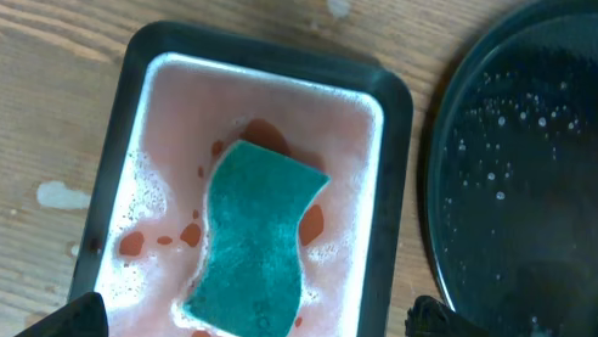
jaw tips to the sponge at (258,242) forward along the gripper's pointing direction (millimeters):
131
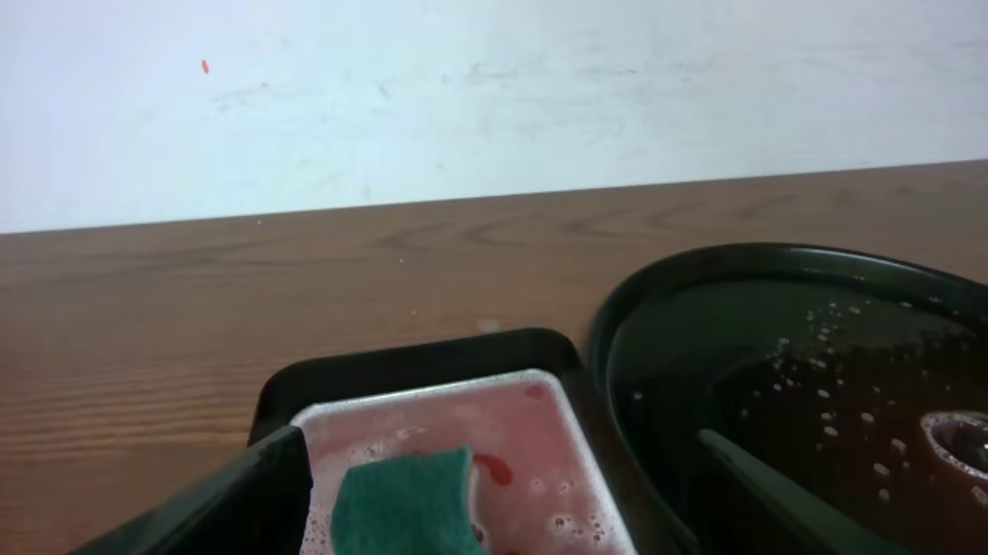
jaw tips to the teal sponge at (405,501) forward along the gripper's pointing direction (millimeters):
94
